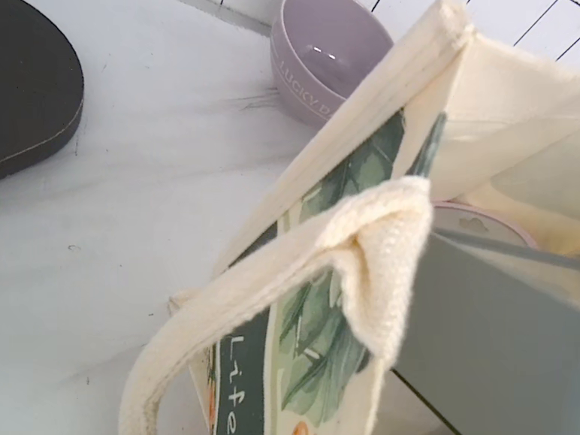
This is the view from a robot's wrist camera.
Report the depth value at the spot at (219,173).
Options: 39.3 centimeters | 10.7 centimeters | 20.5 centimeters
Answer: 39.3 centimeters
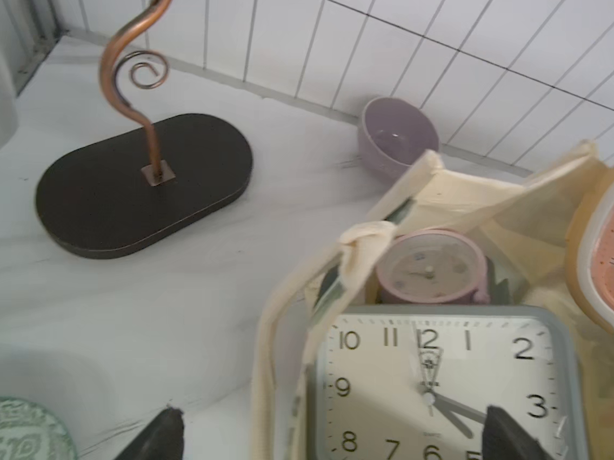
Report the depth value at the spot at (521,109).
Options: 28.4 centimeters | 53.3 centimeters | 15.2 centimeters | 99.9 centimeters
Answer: 53.3 centimeters
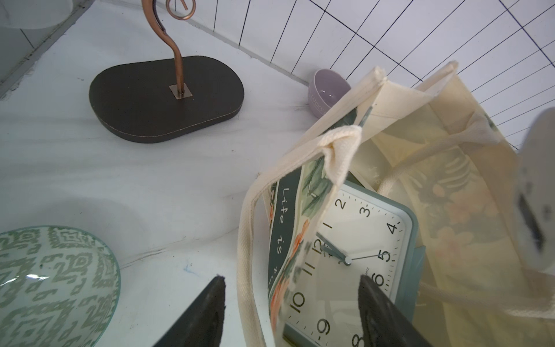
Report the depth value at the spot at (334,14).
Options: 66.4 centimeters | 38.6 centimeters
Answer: 38.6 centimeters
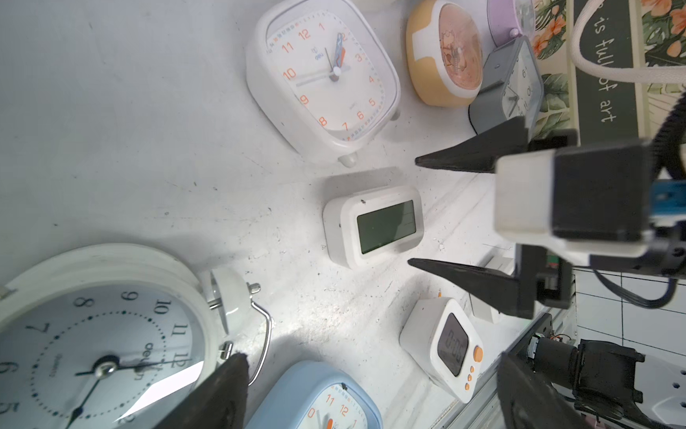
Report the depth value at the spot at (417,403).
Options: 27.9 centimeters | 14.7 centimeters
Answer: 27.9 centimeters
